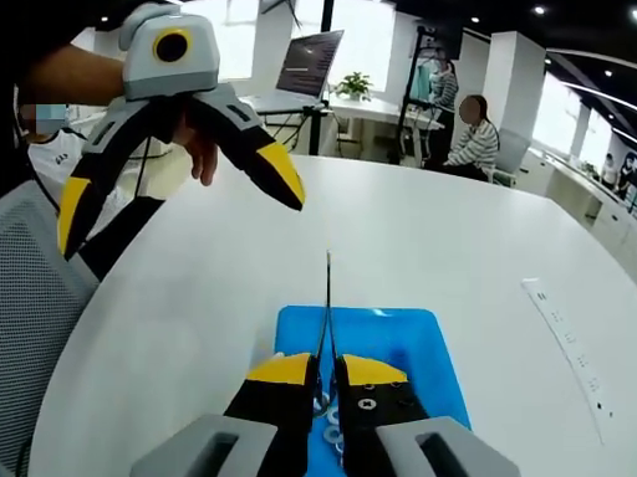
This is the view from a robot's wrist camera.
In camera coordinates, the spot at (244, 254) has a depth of 0.313 metres.
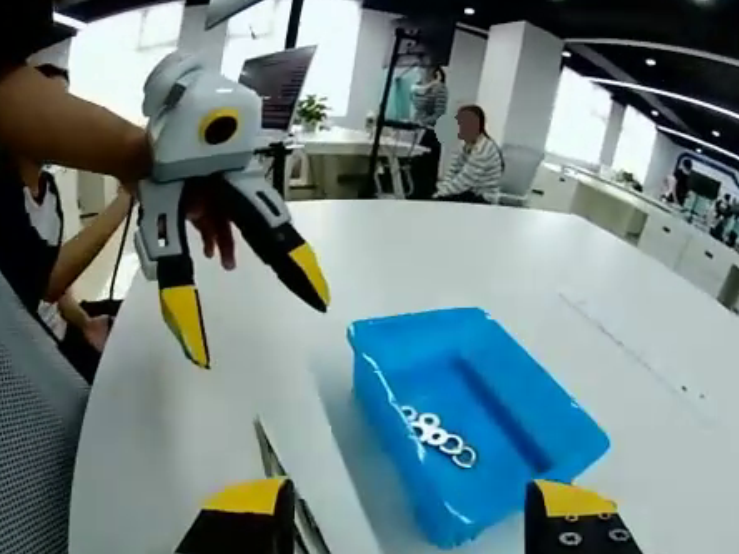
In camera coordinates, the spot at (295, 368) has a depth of 0.283 metres.
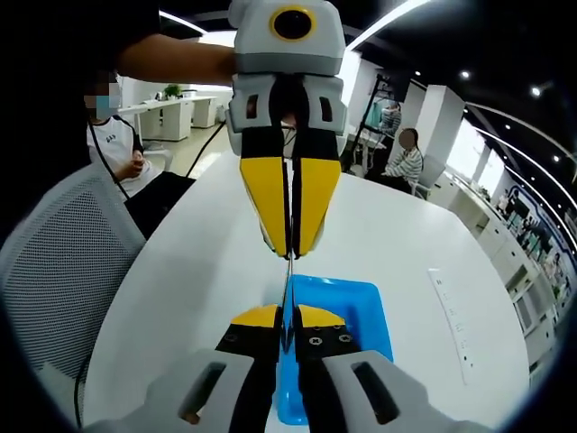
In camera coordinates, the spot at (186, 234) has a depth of 0.290 metres.
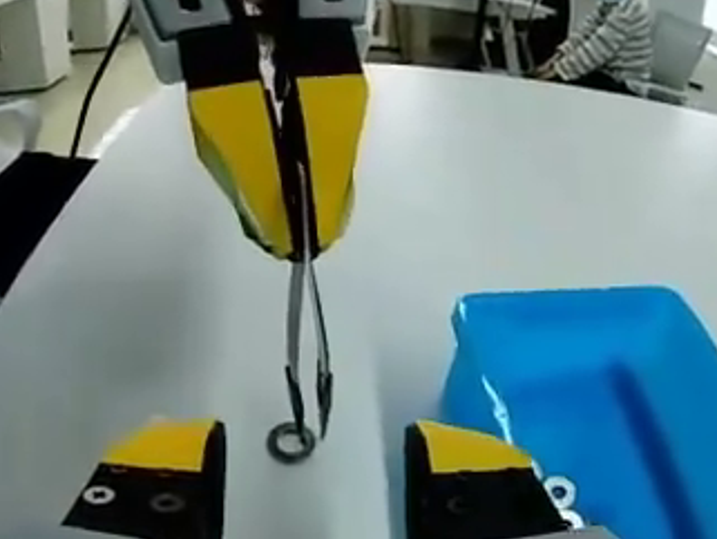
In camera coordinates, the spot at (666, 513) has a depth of 0.154 metres.
